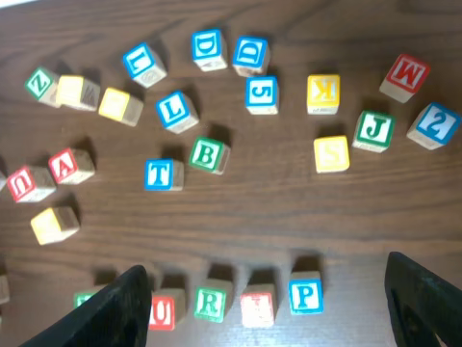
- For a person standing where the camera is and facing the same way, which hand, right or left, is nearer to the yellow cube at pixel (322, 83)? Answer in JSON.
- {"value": "right"}
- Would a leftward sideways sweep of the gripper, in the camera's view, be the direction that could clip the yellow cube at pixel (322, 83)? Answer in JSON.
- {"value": "no"}
